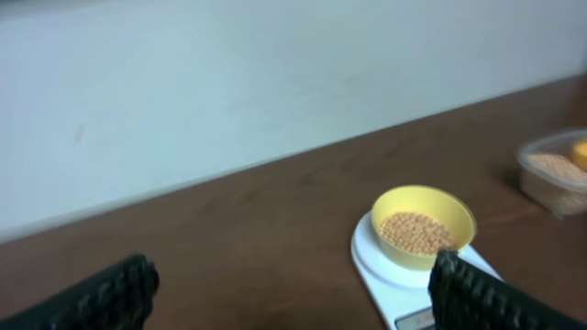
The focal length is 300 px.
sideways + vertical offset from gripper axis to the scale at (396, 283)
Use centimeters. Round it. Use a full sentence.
To center the scale at (396, 283) on the tool axis, the gripper moves 12 cm right and 21 cm down.
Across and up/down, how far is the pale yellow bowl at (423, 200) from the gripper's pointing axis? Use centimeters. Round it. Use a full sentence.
The alignment correction needed for the pale yellow bowl at (423, 200) in the gripper frame is 18 cm right and 15 cm down.
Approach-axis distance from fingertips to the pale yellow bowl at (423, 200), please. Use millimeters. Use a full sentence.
Measured along the approach axis, the fingertips are short of the pale yellow bowl at (423, 200) by 278 mm.
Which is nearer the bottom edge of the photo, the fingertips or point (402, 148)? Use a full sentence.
The fingertips are nearer the bottom of the photo than point (402, 148).
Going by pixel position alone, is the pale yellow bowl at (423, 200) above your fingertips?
Yes.
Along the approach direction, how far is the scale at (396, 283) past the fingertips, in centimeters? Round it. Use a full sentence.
The axial distance from the jaws to the scale at (396, 283) is 18 cm.
